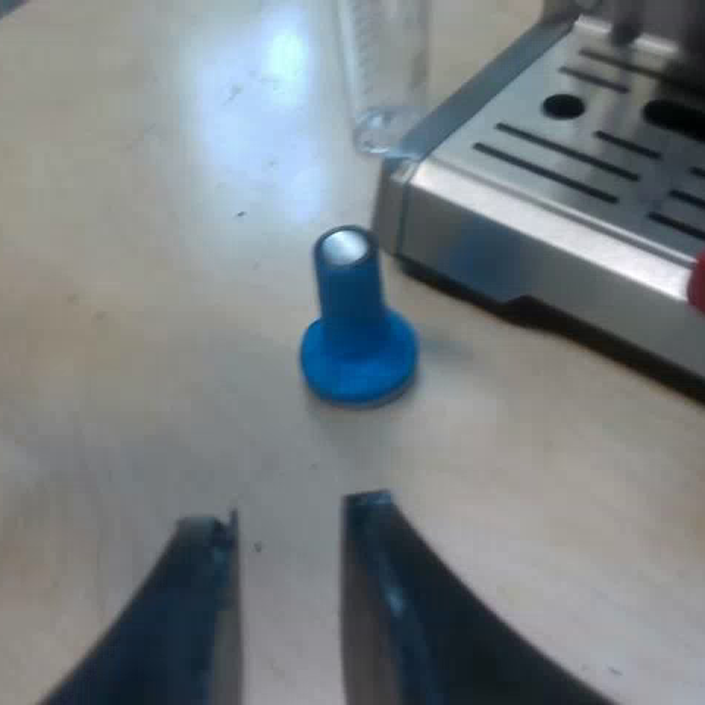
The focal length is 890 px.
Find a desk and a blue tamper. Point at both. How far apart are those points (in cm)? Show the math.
Desk: pixel (11, 294), depth ≈ 45.7 cm
Blue tamper: pixel (357, 331), depth ≈ 35.5 cm
Offset in the image plane ≈ 16.8 cm
Depth offset = 45.7 - 35.5 = 10.2 cm
Distance = √(offset in the image plane² + depth offset²) = √(16.8² + 10.2²) = 19.7 cm
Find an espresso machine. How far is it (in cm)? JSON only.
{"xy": [555, 207], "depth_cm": 35.0}
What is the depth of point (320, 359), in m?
0.37
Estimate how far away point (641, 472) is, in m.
0.33
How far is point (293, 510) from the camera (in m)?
0.35
